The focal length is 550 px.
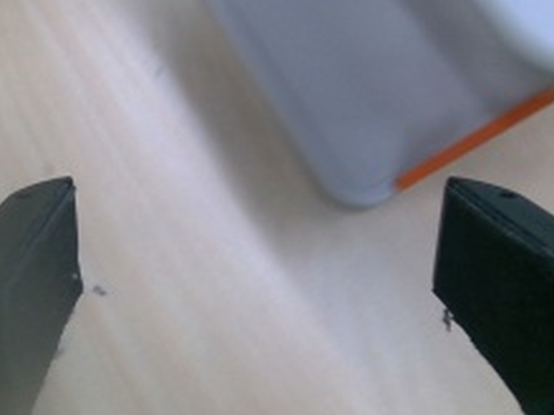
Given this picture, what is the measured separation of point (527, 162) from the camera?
0.343 m

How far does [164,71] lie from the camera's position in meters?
0.316

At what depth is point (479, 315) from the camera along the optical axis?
0.312 feet

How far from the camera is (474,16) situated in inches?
6.08

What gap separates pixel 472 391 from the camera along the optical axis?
1.009ft

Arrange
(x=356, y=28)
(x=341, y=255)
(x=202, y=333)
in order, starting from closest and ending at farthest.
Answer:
(x=202, y=333) < (x=341, y=255) < (x=356, y=28)

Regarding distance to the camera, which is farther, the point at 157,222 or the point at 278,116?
the point at 278,116

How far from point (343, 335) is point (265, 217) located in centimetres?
7.5

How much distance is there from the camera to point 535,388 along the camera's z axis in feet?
0.272

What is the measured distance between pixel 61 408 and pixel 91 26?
8.46 inches

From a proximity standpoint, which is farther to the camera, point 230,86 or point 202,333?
point 230,86

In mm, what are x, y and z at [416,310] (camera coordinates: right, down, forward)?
(74, 56, 312)

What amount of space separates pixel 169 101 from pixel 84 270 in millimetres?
107

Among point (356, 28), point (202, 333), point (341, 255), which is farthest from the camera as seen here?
point (356, 28)

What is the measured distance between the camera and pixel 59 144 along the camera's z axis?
295mm

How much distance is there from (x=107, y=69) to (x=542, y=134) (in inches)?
10.40

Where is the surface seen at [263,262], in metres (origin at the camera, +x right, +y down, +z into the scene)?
(-0.008, 0.030, 0.302)

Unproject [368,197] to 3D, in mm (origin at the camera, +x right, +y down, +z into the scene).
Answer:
(50, -6, 316)

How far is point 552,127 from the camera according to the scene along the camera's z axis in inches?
13.81

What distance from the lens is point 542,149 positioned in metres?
0.346

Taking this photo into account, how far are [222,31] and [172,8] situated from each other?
3.5 cm

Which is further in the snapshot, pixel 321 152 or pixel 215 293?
pixel 321 152

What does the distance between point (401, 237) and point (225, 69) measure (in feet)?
0.462
